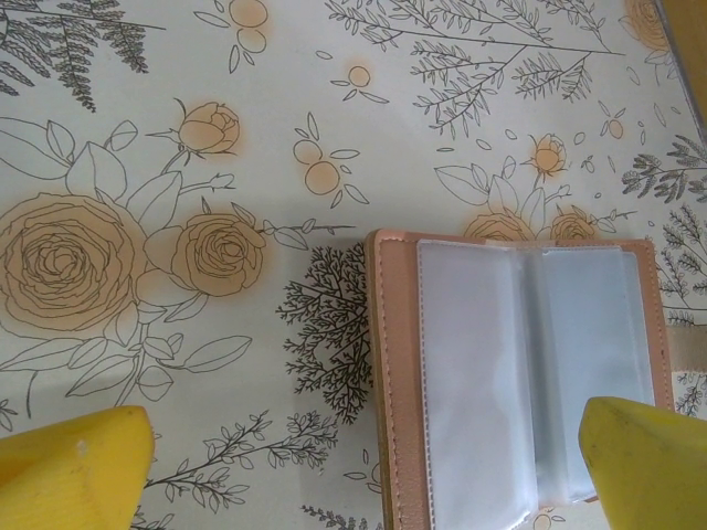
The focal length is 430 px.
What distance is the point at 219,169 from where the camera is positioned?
0.136 m

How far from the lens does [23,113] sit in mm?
119

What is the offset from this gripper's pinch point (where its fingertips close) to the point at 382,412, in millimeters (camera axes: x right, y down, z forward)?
(5, 5, 22)

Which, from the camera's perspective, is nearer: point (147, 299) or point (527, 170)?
point (147, 299)

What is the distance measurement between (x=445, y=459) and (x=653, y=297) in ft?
0.435

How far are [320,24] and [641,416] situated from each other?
0.153m

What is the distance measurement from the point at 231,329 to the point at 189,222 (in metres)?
0.035

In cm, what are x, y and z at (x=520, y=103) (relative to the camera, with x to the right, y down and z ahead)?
(7.1, -7.0, 18.5)

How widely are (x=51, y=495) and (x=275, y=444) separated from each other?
74mm

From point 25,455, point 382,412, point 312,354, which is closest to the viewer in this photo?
point 25,455

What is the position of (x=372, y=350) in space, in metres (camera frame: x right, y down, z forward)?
(0.004, 0.024, 0.120)

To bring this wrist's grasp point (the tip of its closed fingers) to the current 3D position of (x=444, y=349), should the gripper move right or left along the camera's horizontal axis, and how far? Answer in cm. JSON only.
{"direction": "right", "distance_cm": 2.5}

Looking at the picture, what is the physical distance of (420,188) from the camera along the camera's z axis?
162 mm

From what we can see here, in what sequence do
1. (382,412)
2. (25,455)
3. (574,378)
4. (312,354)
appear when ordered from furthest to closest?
(574,378)
(312,354)
(382,412)
(25,455)

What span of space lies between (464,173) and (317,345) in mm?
88

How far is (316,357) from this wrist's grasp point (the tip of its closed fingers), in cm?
5.0

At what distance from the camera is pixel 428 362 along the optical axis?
0.126m

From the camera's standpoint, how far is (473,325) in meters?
0.142

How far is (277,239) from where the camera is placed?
0.462ft

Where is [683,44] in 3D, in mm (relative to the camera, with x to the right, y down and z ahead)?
(172, -117, 225)

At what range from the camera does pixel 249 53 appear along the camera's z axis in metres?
0.144

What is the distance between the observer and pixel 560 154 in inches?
7.48

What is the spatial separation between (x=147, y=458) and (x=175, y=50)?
0.390ft

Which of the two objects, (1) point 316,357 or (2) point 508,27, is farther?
(2) point 508,27

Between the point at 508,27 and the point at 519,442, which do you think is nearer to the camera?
the point at 519,442

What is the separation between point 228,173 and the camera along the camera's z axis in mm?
137

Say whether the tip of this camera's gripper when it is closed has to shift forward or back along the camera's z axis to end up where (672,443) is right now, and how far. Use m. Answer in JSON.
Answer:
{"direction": "back", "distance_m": 0.025}
